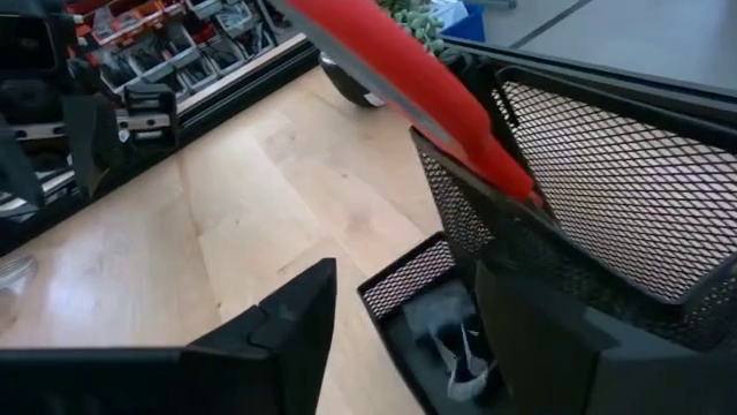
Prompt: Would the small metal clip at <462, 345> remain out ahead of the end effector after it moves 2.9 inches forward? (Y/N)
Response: N.

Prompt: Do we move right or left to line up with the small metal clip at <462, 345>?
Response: Right.

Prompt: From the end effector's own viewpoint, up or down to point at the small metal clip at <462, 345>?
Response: Down.

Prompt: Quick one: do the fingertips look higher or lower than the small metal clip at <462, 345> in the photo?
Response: Higher.

